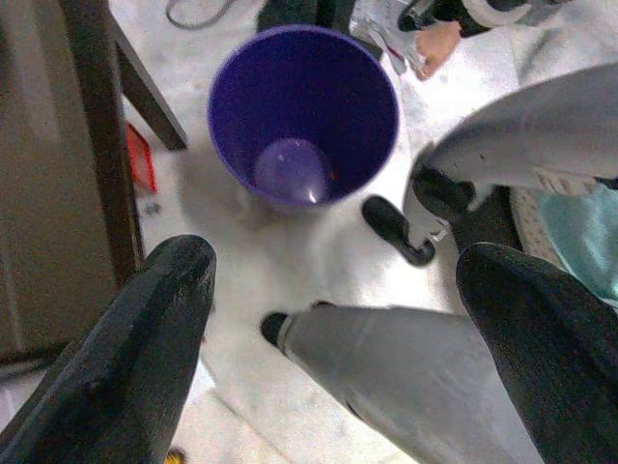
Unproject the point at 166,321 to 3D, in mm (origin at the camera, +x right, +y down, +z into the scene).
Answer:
(-26, 15, 69)

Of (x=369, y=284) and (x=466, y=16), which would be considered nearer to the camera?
(x=466, y=16)

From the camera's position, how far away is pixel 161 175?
787 mm

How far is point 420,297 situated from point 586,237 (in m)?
0.337

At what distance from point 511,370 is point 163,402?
0.226 feet

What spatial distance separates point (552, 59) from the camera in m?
0.929

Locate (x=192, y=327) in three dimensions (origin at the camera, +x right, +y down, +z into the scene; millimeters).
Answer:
(-26, 20, 85)

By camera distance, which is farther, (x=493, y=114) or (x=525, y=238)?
(x=525, y=238)

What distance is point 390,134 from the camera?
57.1cm

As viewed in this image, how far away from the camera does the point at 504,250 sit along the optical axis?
0.303ft

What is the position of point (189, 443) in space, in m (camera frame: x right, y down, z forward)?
(-0.220, 0.376, 0.704)

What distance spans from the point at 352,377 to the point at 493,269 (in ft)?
0.535

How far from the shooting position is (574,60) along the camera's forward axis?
0.936m

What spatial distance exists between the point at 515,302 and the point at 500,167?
0.327 meters

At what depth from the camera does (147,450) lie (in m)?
0.067

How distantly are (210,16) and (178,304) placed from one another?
3.092ft

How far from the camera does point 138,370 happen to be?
0.199ft

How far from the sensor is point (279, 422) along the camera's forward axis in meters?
0.720

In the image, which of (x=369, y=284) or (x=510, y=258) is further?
(x=369, y=284)

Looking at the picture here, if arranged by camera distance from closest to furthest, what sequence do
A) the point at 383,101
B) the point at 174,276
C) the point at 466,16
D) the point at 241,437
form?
the point at 174,276
the point at 466,16
the point at 383,101
the point at 241,437

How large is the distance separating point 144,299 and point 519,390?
7.5 cm

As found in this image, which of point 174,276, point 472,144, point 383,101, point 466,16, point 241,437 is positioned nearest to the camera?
point 174,276

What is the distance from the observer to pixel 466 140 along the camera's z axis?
1.326 feet
